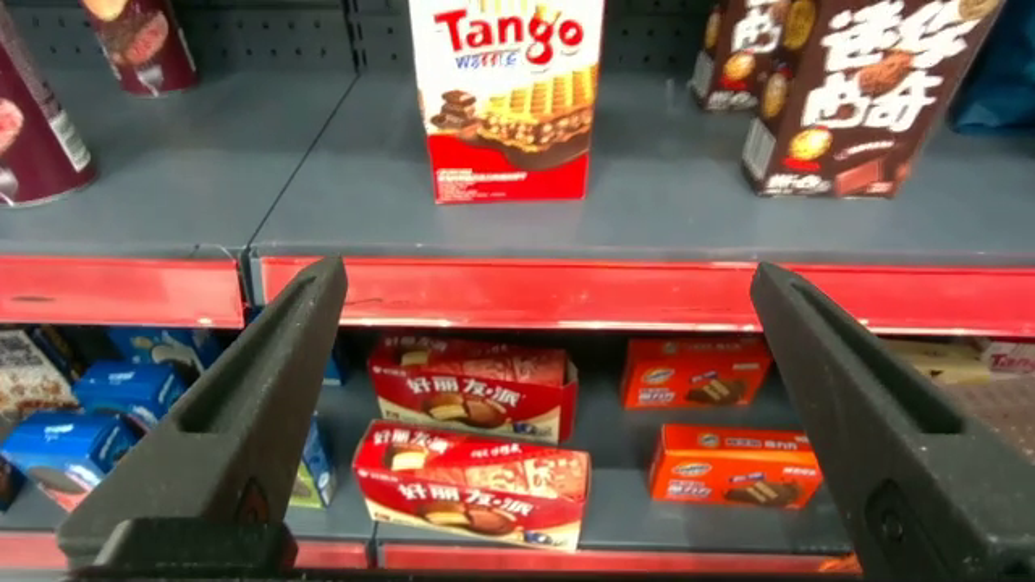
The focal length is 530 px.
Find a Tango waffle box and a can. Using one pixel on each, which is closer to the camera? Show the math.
Tango waffle box: pixel (461, 484), depth ≈ 49.5 cm
Can: pixel (138, 29), depth ≈ 41.8 cm
Depths: 41.8 < 49.5
Answer: can
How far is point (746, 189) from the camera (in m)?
0.330
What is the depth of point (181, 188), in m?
0.340
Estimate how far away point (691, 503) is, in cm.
57.6
